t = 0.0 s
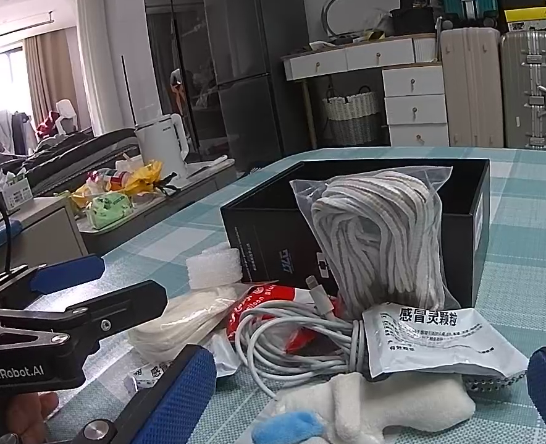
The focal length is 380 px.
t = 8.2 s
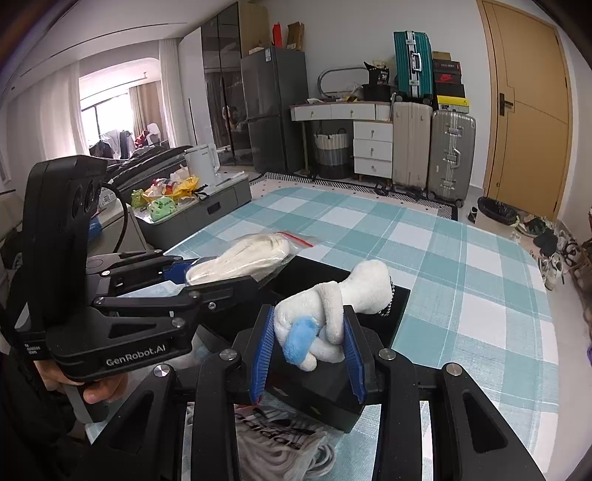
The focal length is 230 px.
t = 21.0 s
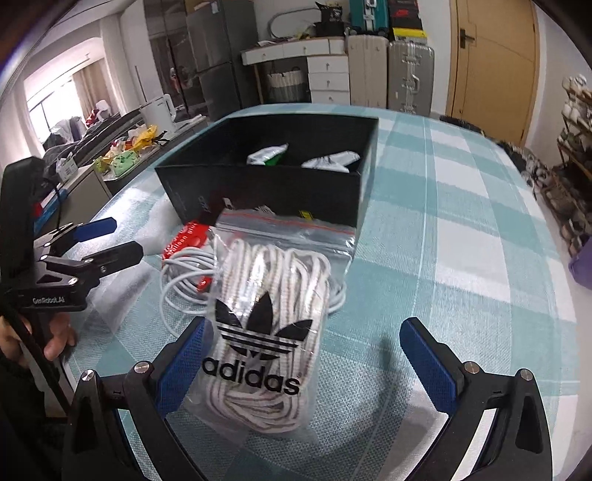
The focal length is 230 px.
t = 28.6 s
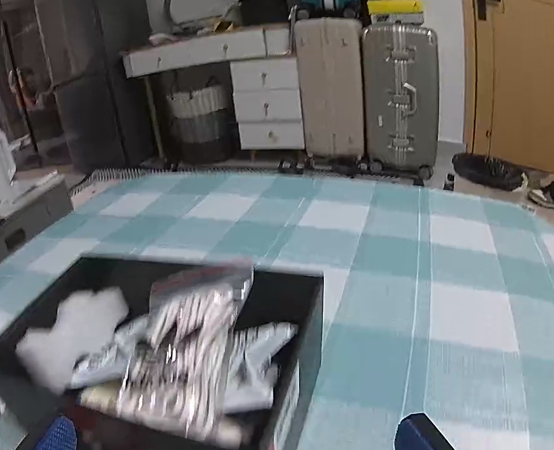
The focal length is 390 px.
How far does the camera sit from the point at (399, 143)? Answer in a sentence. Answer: That's 1.76 metres.
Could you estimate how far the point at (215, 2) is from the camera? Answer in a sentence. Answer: The point at (215, 2) sits about 2.04 metres away.
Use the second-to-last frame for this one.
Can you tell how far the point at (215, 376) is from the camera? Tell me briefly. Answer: Depth: 0.09 metres.
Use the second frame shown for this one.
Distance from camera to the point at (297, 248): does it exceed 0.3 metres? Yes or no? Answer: No
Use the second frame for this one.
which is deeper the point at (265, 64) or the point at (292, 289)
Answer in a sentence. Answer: The point at (265, 64), it's more distant.
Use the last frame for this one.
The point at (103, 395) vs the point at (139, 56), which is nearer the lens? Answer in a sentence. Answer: The point at (103, 395) is nearer the lens.
